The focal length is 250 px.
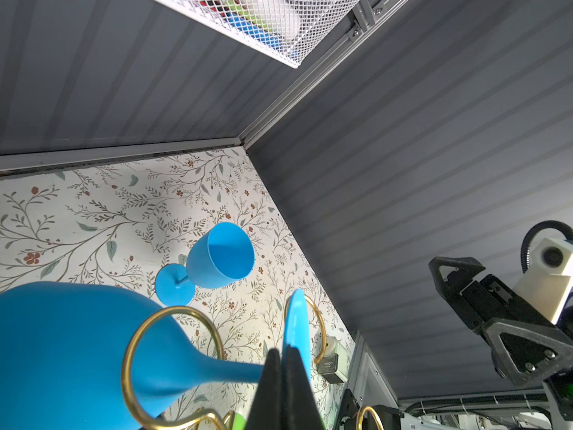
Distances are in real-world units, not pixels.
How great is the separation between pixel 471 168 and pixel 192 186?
2.182 ft

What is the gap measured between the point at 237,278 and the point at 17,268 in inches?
10.59

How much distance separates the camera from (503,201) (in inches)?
23.95

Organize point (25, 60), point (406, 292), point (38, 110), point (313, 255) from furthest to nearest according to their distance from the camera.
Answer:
point (313, 255), point (406, 292), point (38, 110), point (25, 60)

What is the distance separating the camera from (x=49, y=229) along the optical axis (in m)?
0.344

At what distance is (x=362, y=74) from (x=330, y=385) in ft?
2.500

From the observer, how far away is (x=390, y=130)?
0.672 meters

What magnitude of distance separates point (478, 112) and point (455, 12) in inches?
8.16

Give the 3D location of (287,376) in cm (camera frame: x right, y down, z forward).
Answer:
(0.0, 4.6, 7.6)

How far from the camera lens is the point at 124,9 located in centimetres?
28.2

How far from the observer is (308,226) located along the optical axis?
854 millimetres

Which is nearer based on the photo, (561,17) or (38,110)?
(38,110)

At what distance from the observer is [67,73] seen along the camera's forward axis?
0.307 m

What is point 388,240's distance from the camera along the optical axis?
2.460 ft

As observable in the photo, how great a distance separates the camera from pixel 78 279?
34.5 cm

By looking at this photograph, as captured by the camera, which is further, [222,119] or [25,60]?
[222,119]

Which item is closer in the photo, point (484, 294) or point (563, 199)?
point (484, 294)

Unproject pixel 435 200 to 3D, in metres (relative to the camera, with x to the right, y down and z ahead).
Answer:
(0.392, -0.034, 0.669)

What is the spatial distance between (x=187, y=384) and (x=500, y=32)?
77.8 cm

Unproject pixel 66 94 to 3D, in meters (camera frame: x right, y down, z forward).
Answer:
(-0.295, -0.150, 0.334)

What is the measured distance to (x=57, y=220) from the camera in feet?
1.163

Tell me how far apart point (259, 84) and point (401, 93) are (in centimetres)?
35.5

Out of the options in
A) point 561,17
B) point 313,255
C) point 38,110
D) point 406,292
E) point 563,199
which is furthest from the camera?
point 313,255
